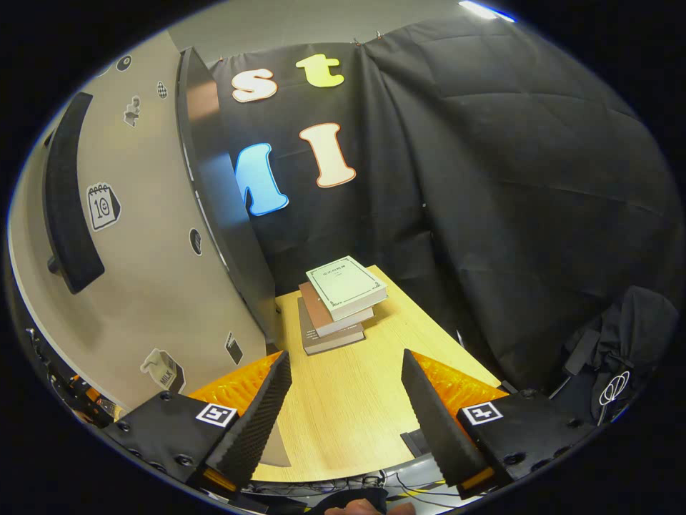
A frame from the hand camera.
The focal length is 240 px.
Say the depth of the surface at (535, 278). (in centimeters) A rough figure will do.
=> 47
Report the depth difference of the surface at (384, 159) with respect to the surface at (443, 137). (in centimeters) A rough figure will do.
=> 15
Let me know the depth of the surface at (330, 98). (in centimeters) A rough figure will do.
=> 64
closer one? the table located at (344, 408) / the surface at (284, 318)
=> table located at (344, 408)
Along the optical axis, what's the offset from the surface at (437, 124) to the surface at (420, 293) in centimeters? A rough figure will do.
=> 24
How far off is the table located at (344, 408) from the surface at (443, 137) in centimeters? A rough figure will do.
=> 80
